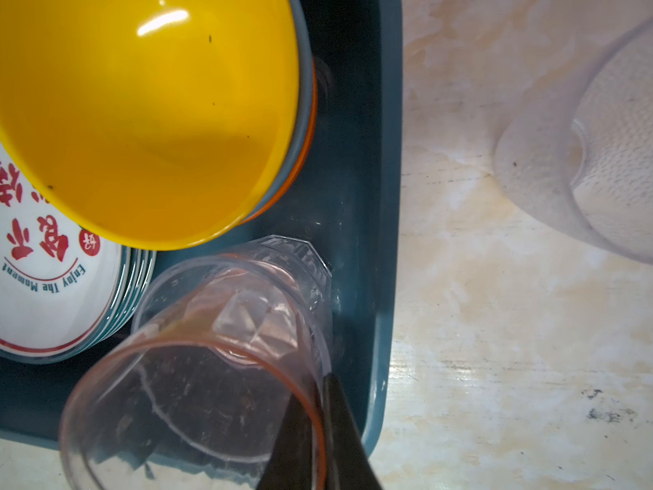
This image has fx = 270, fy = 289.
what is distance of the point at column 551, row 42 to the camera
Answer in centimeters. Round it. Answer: I'd estimate 15cm.
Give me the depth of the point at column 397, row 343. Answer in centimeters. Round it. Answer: About 20cm from the camera.
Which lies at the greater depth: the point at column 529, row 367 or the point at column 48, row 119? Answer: The point at column 529, row 367 is more distant.
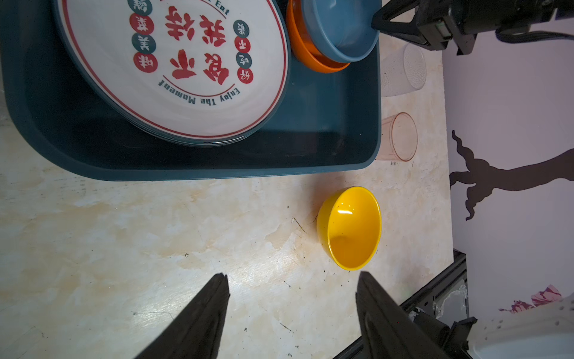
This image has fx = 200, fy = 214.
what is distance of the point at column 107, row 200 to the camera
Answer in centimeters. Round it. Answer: I'd estimate 19cm.
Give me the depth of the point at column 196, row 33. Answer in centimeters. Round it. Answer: About 21cm from the camera.
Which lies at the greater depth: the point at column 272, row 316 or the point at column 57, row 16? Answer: The point at column 272, row 316 is more distant.
